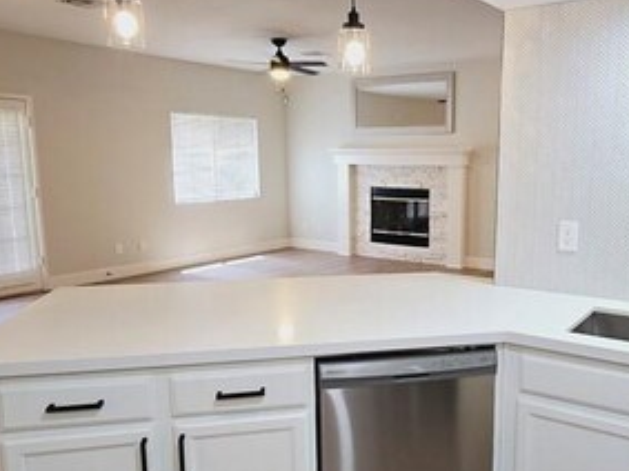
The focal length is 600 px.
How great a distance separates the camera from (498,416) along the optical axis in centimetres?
196

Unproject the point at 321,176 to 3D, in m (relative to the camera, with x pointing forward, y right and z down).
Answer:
(8.82, 0.18, -0.83)

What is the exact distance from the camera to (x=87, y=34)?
6.32 meters

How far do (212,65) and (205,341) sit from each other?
21.9ft

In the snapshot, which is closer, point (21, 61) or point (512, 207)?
point (512, 207)

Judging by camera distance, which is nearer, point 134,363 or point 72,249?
point 134,363

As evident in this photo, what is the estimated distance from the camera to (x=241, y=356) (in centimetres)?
182

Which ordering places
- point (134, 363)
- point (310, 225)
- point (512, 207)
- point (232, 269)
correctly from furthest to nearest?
point (310, 225) > point (232, 269) > point (512, 207) > point (134, 363)

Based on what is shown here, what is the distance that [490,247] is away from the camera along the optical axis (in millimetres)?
7162

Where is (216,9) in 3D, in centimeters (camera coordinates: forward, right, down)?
(499, -71, -176)

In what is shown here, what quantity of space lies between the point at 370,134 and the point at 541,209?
5.89 m

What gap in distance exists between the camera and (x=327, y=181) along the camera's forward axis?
345 inches

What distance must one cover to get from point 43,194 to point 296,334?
5418mm

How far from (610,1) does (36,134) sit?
577 cm

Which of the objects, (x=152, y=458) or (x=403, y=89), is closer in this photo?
(x=152, y=458)

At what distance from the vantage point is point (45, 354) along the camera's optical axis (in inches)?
70.9

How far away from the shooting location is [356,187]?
832cm

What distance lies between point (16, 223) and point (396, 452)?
18.3 feet

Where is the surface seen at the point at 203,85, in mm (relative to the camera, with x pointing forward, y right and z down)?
(7987, -1306, -1870)

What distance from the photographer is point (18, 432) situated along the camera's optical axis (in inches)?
71.1

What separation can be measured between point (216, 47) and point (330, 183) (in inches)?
106

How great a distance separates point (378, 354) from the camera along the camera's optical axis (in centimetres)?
189

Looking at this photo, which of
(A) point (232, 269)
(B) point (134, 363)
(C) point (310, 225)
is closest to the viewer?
(B) point (134, 363)
